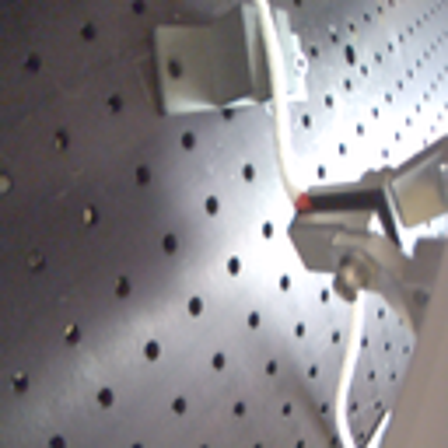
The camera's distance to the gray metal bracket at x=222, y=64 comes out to 16 cm.
